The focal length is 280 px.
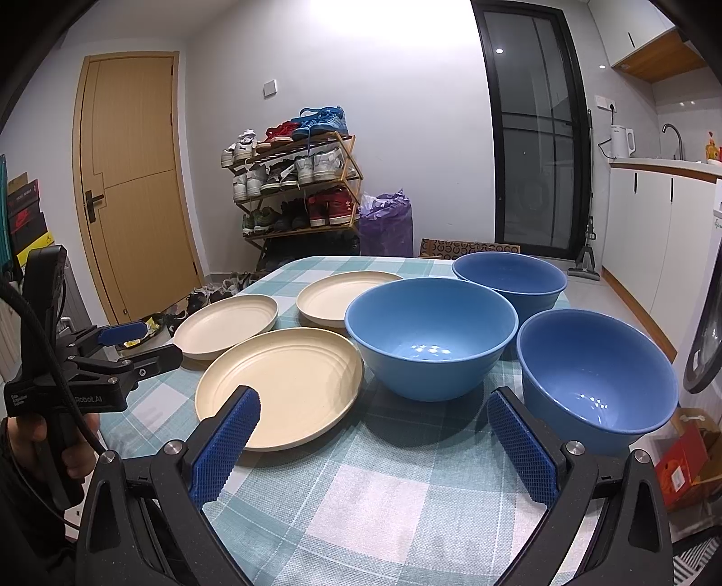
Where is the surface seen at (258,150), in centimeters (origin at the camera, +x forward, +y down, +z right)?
(108.8, -77.7, -55.7)

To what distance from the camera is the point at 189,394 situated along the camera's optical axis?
29.6 cm

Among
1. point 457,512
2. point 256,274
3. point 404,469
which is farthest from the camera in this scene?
point 256,274

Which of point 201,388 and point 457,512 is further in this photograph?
point 201,388

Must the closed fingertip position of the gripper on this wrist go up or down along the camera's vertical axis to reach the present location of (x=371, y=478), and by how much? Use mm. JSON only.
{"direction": "down", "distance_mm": 101}

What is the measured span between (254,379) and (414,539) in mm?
254

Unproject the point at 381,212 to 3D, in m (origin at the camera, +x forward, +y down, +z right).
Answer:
(1.019, -0.380, 0.028)

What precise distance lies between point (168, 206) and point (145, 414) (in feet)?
6.714

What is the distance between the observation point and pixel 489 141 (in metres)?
1.014

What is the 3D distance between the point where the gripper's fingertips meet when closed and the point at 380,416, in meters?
0.148

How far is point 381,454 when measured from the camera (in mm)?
221

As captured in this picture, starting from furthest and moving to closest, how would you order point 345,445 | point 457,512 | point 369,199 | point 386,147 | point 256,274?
point 256,274
point 386,147
point 369,199
point 345,445
point 457,512

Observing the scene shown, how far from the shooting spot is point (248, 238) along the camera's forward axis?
139.0cm

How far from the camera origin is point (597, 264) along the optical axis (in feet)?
5.081

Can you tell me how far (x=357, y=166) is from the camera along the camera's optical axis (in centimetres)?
128.2

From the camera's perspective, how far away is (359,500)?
0.595 feet

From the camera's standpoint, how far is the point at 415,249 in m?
1.393

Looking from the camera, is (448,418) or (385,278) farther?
(385,278)

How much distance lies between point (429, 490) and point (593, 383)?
203mm

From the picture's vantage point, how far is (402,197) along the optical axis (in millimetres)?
1205

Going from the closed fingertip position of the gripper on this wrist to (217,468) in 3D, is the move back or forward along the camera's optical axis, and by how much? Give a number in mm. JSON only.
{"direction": "back", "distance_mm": 61}

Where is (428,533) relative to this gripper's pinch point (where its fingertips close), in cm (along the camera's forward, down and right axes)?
(2.1, 12.3, 3.8)

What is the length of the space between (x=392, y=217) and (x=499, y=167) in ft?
3.653

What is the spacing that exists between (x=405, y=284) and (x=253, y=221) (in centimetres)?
128.6

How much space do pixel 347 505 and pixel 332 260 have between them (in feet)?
2.086

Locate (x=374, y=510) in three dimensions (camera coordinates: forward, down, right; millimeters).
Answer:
(172, 151, 0)

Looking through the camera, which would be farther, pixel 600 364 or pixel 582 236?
pixel 582 236
